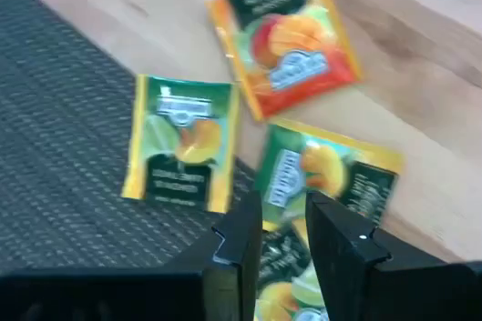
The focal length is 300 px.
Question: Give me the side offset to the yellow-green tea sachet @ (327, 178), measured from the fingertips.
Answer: 0.027 m to the right

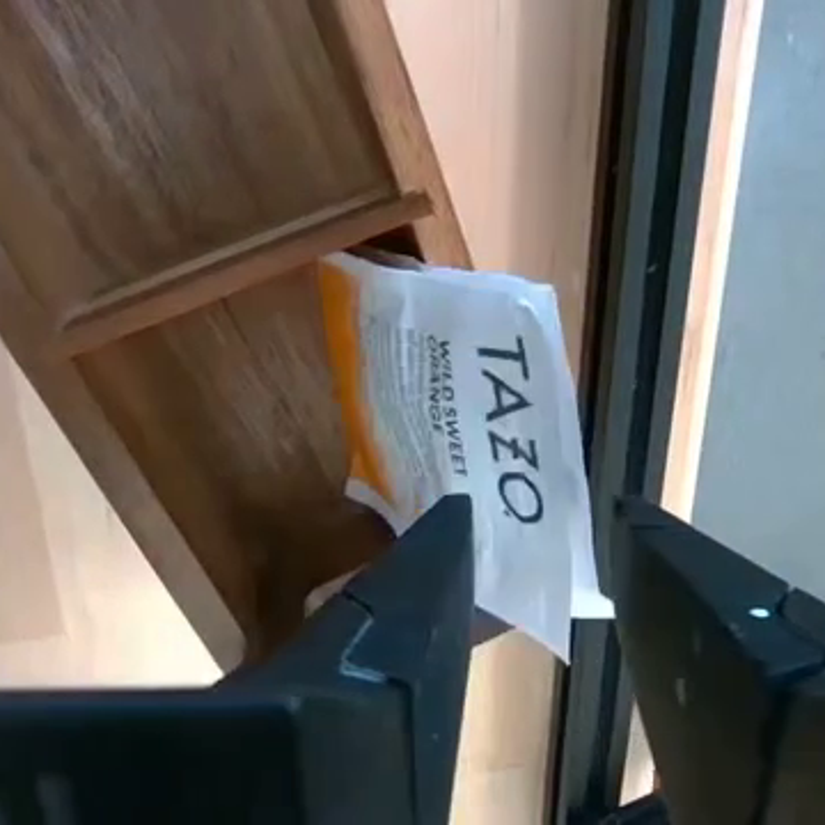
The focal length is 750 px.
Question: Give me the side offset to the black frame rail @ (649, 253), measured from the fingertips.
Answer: 0.031 m to the right

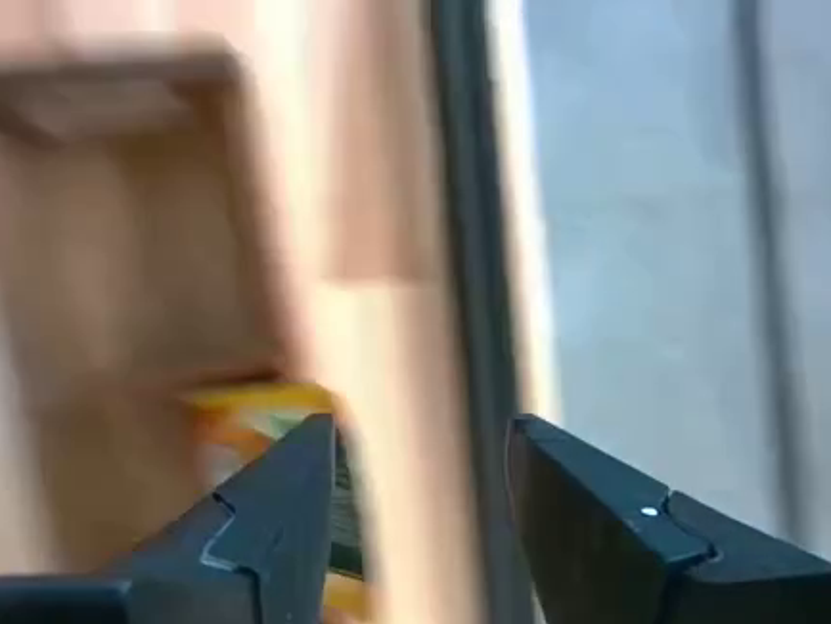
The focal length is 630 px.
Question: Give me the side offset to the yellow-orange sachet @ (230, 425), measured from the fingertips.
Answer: 0.055 m to the left

